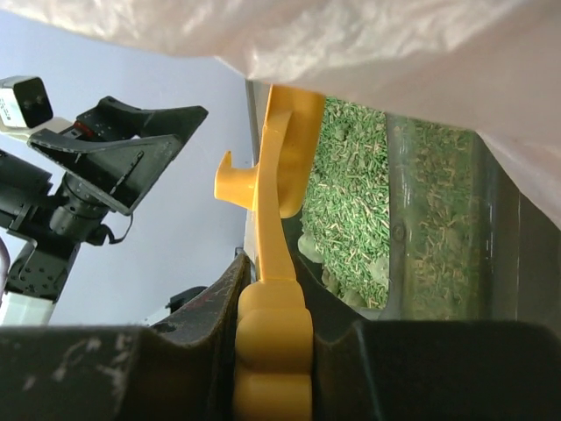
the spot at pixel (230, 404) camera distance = 3 in
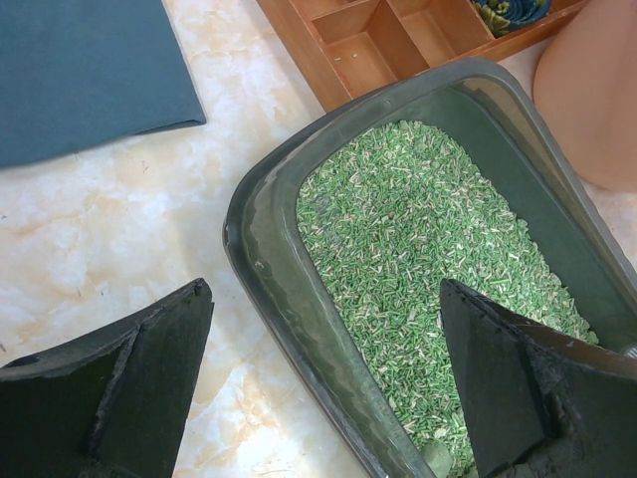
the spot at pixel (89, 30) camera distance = 12 in
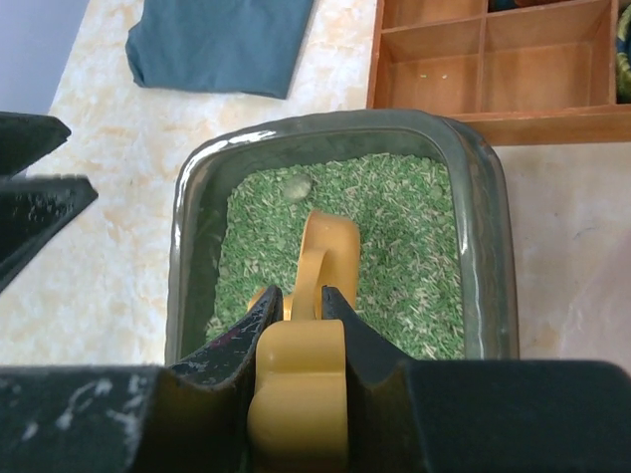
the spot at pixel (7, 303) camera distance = 21 in
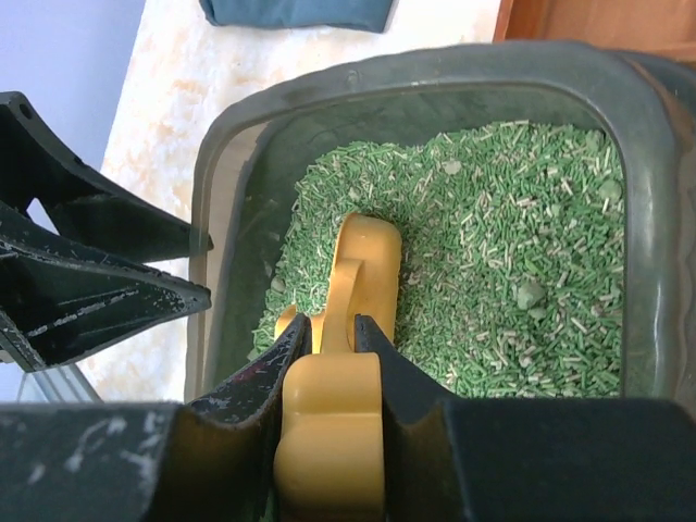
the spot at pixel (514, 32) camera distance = 8 in
